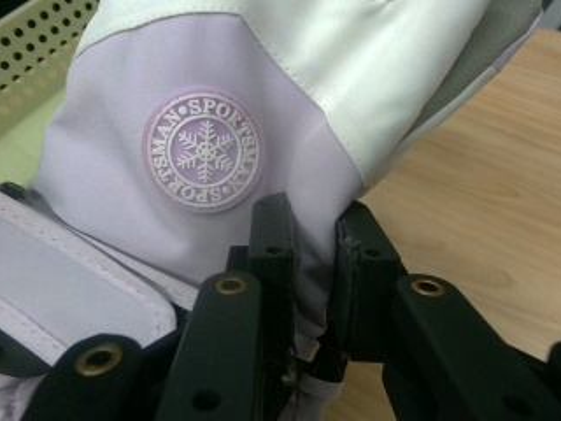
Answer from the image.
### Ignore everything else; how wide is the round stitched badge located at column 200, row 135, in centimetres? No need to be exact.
3

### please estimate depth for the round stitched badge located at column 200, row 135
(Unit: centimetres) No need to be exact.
9

